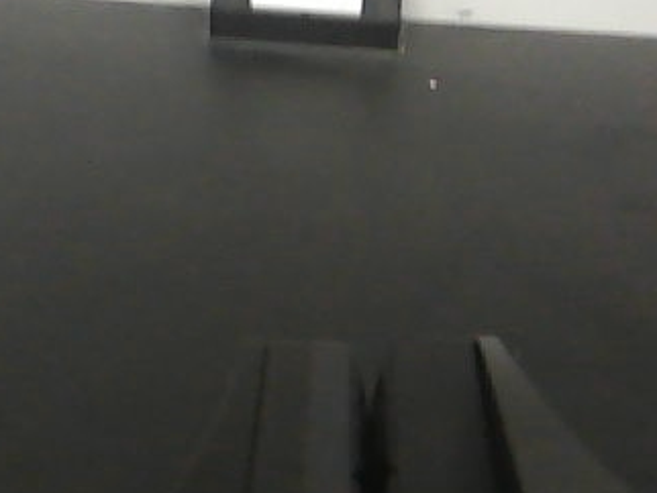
Question: For pixel (223, 369) and pixel (545, 196), which is farther from the camera?
Answer: Pixel (545, 196)

Question: How far is pixel (513, 475) away from pixel (631, 394)?
Answer: 34.3 centimetres

Question: Give me the depth of pixel (566, 489).
Answer: 8.8 centimetres

Question: Please report the distance between the lens and pixel (631, 394).
Answer: 41.4 centimetres

Question: If I'm looking through this camera, how far away is pixel (513, 475)?
Answer: 9.1 centimetres

Question: What depth would a depth sensor at the camera report for pixel (635, 19)?
Answer: 82.6 centimetres

Question: Estimate, in the real 3D scene, the distance from pixel (274, 174) to pixel (545, 196).
Answer: 15.4 centimetres

